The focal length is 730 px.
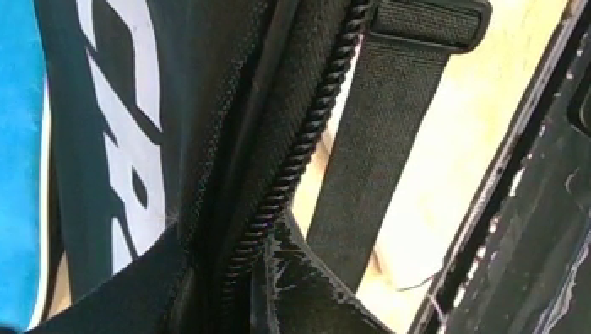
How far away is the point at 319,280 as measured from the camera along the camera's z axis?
0.10 m

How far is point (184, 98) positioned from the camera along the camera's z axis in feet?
0.35

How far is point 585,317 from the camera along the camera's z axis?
0.43 metres

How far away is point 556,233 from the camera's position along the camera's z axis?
0.41 meters

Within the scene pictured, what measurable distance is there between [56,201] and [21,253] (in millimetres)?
24

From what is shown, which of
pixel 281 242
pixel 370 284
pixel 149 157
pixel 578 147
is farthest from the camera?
pixel 578 147

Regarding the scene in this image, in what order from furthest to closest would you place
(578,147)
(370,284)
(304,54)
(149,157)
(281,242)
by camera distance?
(578,147) > (370,284) > (149,157) > (281,242) > (304,54)

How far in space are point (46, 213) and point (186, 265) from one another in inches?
7.99

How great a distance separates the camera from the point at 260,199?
0.09m

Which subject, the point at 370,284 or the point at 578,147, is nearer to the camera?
the point at 370,284

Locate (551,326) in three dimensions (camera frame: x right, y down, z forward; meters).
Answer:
(0.143, 0.088, 0.419)

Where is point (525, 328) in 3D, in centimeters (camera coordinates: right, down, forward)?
(12.7, 8.8, 41.6)

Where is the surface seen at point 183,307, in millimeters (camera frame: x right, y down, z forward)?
(-14, 17, 89)

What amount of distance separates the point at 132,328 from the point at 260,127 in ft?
0.09

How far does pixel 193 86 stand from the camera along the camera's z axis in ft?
0.33

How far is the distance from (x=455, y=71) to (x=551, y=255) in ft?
0.40

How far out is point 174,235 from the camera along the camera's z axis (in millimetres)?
113

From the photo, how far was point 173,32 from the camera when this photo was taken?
0.11 m

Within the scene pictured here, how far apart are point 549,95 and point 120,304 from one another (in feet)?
1.17

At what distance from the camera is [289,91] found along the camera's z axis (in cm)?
8.5

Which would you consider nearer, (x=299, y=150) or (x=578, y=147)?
(x=299, y=150)

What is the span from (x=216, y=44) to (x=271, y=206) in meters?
0.02

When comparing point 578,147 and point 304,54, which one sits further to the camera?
point 578,147
